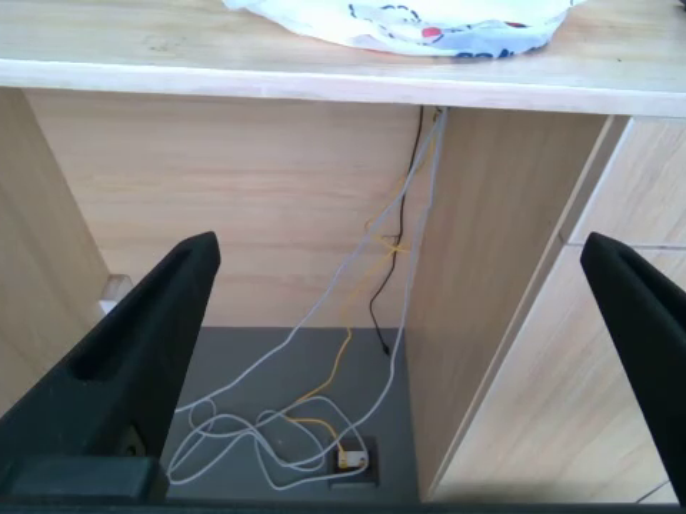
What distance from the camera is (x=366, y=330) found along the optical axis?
51.35 inches

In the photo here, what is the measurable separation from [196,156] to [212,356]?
568 millimetres

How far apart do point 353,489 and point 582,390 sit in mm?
638

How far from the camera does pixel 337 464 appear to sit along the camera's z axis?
3.580 ft

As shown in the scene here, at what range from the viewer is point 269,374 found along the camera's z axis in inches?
48.28

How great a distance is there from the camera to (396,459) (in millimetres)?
1102

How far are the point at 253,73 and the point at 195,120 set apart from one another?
1.909 feet

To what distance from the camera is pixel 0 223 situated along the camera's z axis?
0.81m

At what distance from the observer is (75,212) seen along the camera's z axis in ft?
3.34

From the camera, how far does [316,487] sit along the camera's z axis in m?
1.06

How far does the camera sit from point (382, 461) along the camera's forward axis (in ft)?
3.61

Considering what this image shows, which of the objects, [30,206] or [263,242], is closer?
[30,206]

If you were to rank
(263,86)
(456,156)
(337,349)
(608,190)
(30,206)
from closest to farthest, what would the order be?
(263,86), (608,190), (456,156), (30,206), (337,349)

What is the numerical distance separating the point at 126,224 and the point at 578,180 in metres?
0.96

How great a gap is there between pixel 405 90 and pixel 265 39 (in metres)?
0.12

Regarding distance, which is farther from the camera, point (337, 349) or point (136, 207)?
point (337, 349)

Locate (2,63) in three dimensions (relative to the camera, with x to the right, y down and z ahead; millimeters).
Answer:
(-240, -136, 346)

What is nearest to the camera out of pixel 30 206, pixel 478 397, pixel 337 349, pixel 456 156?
pixel 478 397

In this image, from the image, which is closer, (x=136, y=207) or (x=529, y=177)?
(x=529, y=177)

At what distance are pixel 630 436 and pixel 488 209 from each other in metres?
0.43

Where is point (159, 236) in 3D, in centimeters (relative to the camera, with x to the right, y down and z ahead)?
(-41.6, -4.7, 109.2)

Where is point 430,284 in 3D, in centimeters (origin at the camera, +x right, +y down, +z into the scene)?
(18.1, 5.8, 96.4)

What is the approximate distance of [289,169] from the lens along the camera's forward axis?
0.94 m
